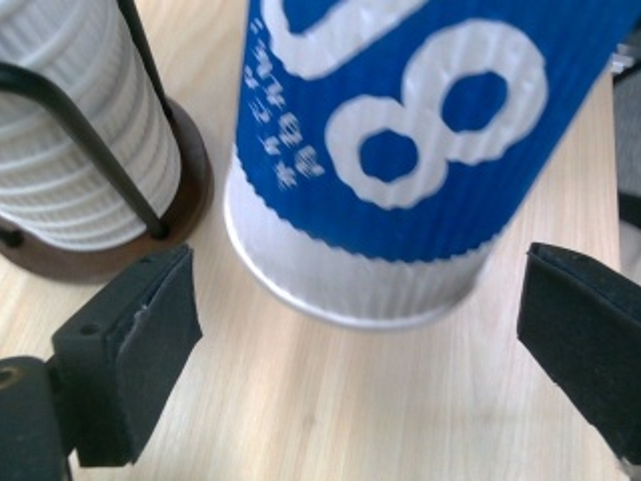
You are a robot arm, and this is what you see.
The distance from the surface at (203, 167) to the surface at (139, 243) is 5.0 centimetres.
The scene depth at the surface at (139, 243) is 20.1 centimetres.
The distance from the surface at (129, 367) to the surface at (183, 149) is 17.3 centimetres.
Of the surface at (183, 149) and the surface at (145, 169), nearest the camera position is the surface at (145, 169).
Seen from the camera, the surface at (73, 309) lies at a depth of 19.8 centimetres.
As the crow flies, the surface at (73, 309) to the surface at (145, 169) is 7.8 centimetres.
From the look of it, the surface at (203, 167) is 22.2 centimetres from the camera.
The camera is separated from the surface at (215, 139) by 23.6 centimetres.
